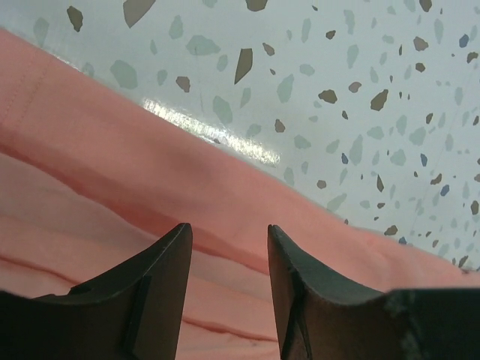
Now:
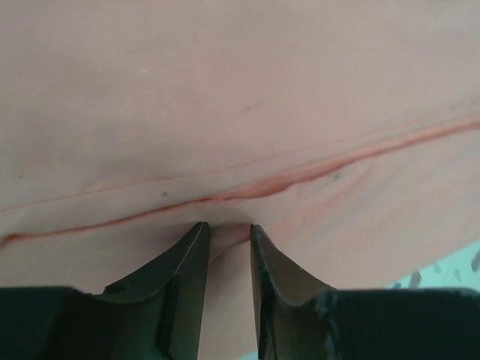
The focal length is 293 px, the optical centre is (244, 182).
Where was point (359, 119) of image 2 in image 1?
hidden
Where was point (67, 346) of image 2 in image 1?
on the gripper
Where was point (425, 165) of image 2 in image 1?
hidden
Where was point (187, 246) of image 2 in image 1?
on the gripper
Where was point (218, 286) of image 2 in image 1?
out of view
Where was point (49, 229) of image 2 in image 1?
out of view
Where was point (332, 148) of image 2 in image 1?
hidden
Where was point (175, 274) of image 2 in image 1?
on the gripper
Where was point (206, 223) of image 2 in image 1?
on the gripper
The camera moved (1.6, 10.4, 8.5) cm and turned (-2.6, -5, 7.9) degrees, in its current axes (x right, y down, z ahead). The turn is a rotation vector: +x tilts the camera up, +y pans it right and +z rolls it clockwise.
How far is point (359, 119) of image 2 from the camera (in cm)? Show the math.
In image 1: hidden, so can't triangulate
Estimated depth ≈ 17.2 cm
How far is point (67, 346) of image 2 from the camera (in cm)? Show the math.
In image 1: it moves with the camera, so can't triangulate
Estimated depth ≈ 3.4 cm
